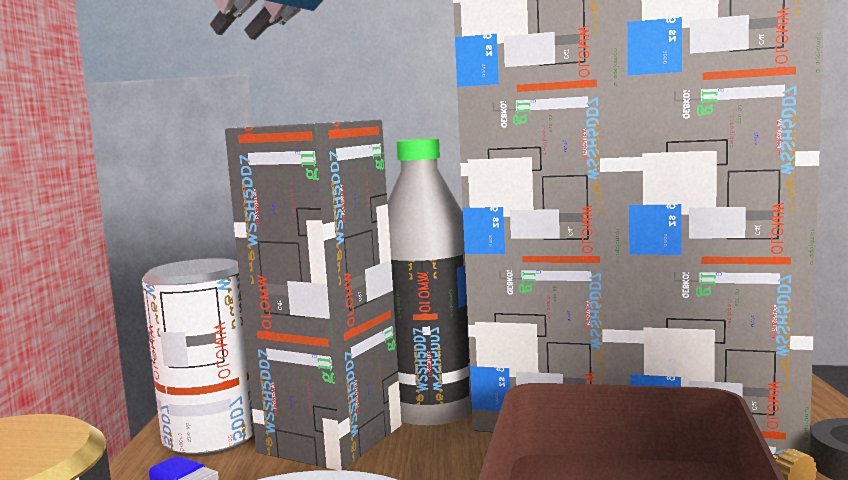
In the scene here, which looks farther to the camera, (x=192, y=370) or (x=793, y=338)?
(x=192, y=370)

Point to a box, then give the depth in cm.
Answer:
(316, 288), 44.2 cm

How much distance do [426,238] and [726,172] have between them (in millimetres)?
190

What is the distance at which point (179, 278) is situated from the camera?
0.469 m

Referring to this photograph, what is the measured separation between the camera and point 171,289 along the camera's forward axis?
0.467 metres

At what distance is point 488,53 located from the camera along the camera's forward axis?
45.8cm

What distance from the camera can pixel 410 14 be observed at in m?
3.019

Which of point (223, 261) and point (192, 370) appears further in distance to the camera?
point (223, 261)

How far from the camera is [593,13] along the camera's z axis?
0.435 m

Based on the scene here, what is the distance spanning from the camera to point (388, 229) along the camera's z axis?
1.631ft

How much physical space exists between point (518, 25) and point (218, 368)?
288 mm

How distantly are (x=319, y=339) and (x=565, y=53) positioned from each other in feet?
0.743

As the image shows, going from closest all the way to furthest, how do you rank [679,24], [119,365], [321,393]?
[679,24]
[321,393]
[119,365]

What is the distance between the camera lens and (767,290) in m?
0.433

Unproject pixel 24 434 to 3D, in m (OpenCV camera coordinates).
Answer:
(-0.125, 0.061, 0.233)

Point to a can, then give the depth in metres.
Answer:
(199,356), 0.475 metres

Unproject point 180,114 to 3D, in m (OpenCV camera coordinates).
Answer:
(-0.519, -0.267, 1.580)

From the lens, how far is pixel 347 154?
0.452 m

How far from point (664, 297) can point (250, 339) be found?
0.260 metres
